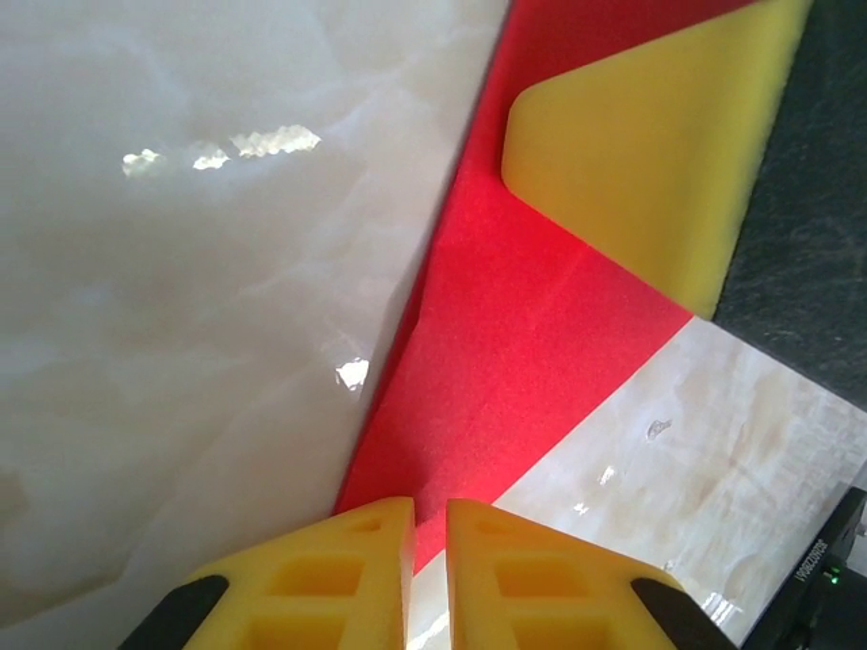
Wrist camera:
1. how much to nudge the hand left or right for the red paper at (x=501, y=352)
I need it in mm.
right by 13
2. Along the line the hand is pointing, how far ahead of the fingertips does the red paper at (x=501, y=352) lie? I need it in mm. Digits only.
18
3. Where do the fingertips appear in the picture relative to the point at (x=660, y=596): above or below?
above
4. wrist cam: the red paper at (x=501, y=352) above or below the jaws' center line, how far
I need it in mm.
up by 25
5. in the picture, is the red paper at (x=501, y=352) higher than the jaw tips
yes
